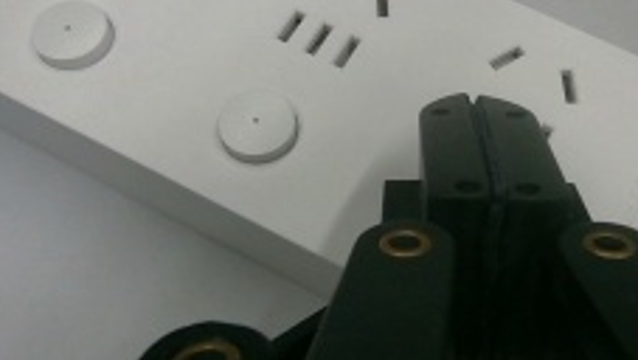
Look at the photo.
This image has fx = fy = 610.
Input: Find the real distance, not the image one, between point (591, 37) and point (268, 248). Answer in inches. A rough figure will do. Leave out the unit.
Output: 3
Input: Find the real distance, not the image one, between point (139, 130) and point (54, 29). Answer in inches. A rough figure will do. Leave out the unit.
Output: 1
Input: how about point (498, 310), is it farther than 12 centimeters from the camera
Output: no
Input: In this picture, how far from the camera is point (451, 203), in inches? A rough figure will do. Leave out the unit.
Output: 3
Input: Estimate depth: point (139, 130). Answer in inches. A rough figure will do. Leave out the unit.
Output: 5
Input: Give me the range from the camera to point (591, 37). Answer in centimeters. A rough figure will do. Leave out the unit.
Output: 12
